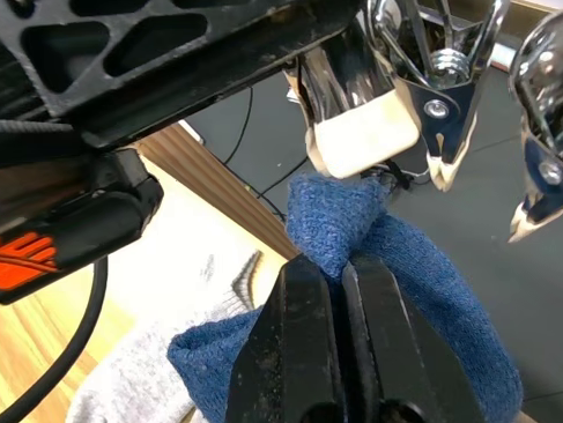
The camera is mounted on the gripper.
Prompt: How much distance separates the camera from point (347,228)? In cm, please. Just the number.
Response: 10

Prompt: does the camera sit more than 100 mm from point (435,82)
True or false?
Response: false

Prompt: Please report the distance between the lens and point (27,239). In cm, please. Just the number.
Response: 8

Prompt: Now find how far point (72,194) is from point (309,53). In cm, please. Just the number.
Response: 5

